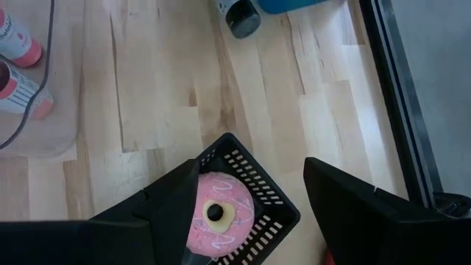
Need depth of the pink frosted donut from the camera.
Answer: 24.3 cm
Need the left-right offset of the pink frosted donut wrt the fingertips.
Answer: 2.4 cm to the left
